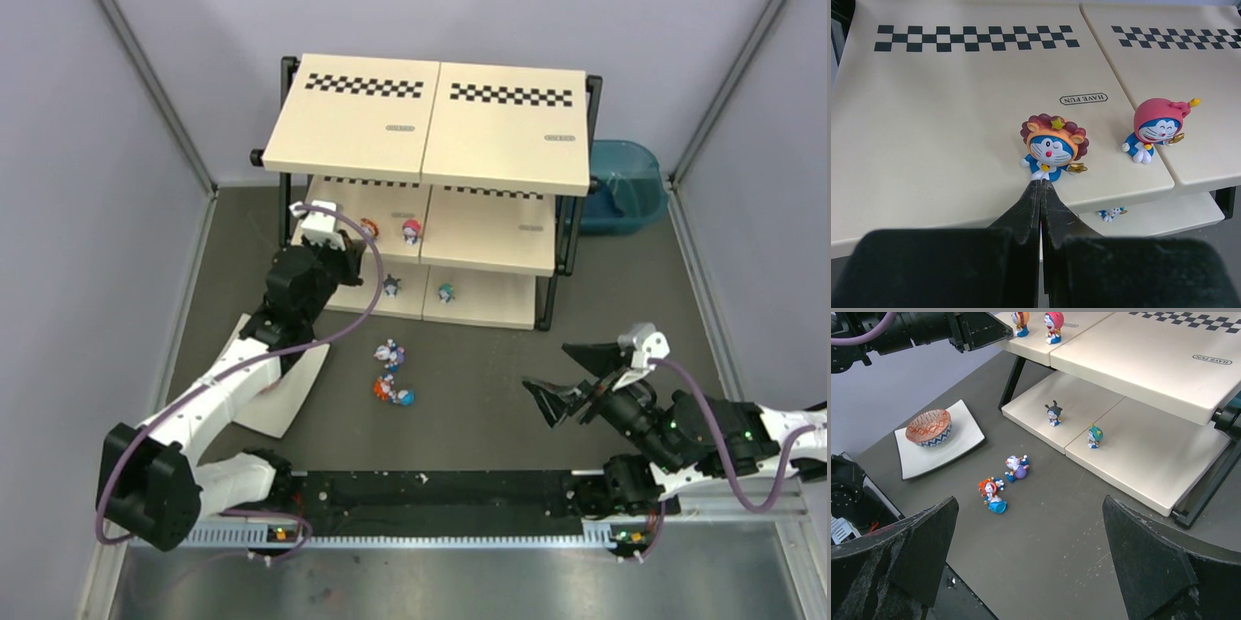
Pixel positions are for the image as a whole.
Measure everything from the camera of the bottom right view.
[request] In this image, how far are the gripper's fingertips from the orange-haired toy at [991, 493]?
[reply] Roughly 36.3 cm
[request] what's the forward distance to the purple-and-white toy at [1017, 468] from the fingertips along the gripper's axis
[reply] Roughly 25.2 cm
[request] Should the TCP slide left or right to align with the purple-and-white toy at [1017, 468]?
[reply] Left
